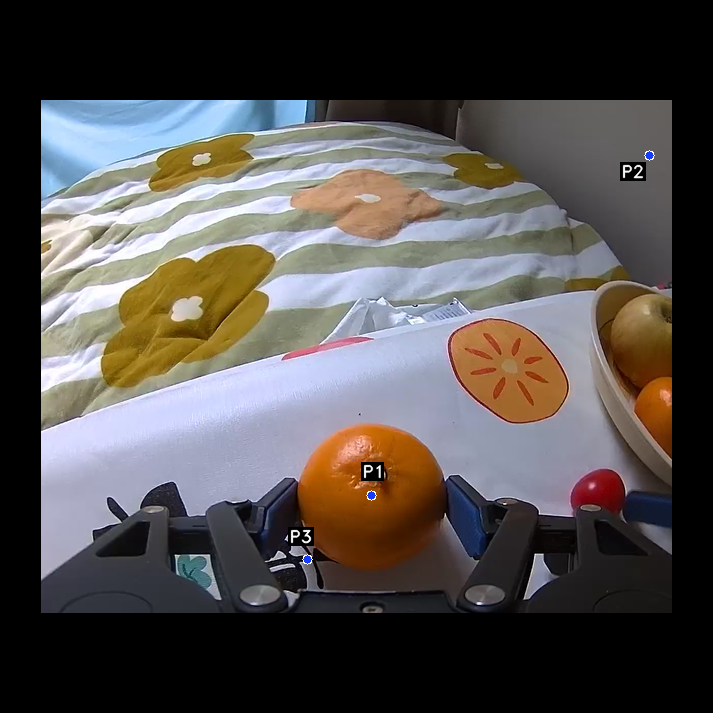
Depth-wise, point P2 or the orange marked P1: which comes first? That would be the orange marked P1.
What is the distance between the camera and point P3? It's roughly 15.2cm from the lens.
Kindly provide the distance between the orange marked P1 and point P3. It's about 6.1cm.
